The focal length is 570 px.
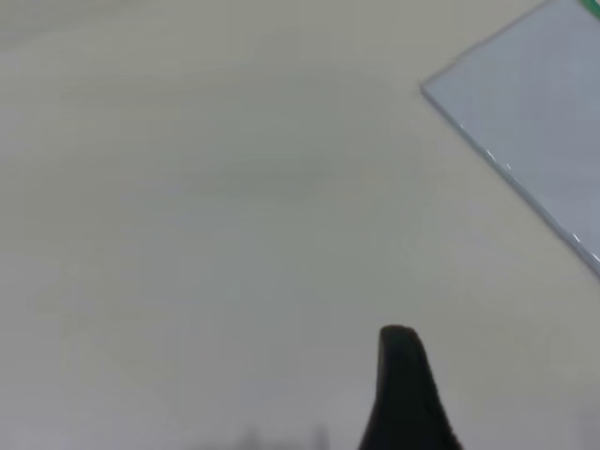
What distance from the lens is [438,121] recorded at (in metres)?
0.583

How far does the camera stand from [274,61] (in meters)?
0.601

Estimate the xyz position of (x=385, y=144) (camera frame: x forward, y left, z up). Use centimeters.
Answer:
(57.3, -7.9, 8.7)

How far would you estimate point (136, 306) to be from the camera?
51.6cm

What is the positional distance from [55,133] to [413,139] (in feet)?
1.158

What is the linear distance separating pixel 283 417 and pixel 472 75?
39.0cm

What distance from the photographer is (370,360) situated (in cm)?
50.6

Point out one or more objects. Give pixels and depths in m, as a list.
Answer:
- bag [534, 104]: 0.590 m

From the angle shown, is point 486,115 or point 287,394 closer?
point 287,394

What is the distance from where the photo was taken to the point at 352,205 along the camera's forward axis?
0.552 metres

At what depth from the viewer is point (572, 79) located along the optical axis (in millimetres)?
601

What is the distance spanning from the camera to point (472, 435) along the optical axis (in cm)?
48.8

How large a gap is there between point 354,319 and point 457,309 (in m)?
0.093

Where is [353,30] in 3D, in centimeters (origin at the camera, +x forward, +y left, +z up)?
(61.6, -5.1, 21.5)

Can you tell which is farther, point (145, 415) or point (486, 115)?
point (486, 115)

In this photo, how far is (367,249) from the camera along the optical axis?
538 millimetres

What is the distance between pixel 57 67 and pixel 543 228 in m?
0.508

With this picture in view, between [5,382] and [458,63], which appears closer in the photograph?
[5,382]
